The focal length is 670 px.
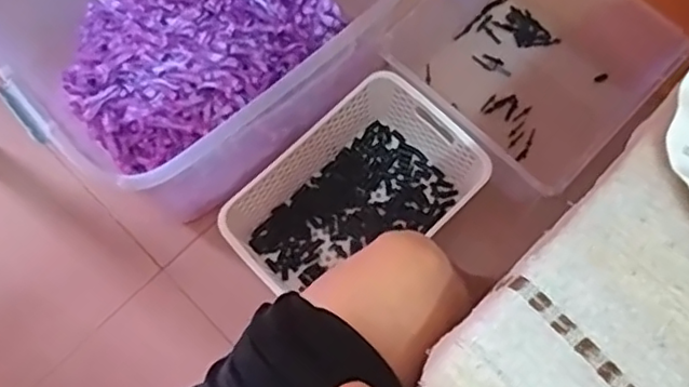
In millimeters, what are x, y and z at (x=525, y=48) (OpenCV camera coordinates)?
(273, -219, 1003)

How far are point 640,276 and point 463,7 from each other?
2.318 ft

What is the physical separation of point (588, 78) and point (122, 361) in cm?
77.7

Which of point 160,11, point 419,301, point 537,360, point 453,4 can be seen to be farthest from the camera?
point 453,4

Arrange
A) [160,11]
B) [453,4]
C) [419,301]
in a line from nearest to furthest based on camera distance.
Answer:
[419,301]
[160,11]
[453,4]

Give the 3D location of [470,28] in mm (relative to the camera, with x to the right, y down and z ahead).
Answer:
(192, -251, 1014)

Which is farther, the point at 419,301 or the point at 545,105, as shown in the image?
the point at 545,105

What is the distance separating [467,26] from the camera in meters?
1.015

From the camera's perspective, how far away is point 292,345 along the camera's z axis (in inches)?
17.89

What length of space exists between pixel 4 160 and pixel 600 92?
0.876m

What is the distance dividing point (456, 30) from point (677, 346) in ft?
2.317

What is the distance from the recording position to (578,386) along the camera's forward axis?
1.256 ft

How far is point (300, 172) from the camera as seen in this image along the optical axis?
35.97 inches

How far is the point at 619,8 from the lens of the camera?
38.19 inches

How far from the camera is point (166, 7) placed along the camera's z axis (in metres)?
0.890

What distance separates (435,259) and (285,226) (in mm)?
464

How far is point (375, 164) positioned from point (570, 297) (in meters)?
0.563

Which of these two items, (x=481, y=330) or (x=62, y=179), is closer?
(x=481, y=330)

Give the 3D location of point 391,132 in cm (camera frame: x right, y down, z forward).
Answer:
(6.8, -8.8, 96.4)

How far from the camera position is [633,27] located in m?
0.964

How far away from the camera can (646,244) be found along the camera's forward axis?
0.409 m

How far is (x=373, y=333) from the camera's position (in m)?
0.450

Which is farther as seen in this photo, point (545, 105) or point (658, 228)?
point (545, 105)
